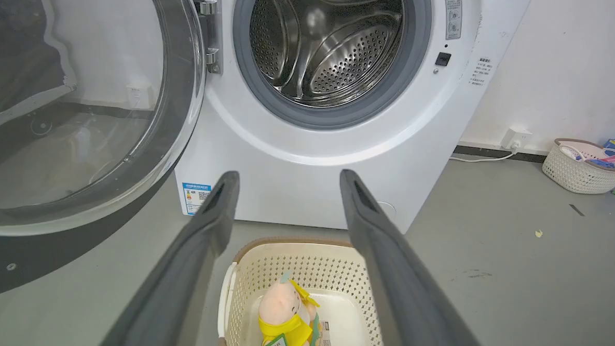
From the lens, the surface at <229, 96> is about 48.2 cm away.
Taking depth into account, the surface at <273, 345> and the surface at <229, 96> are 42.2 cm apart.
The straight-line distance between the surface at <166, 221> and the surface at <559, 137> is 165.5 cm.
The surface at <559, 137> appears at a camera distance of 117.2 cm.
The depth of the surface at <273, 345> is 35.7 cm.
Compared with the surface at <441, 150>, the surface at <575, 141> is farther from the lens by 62.4 cm.
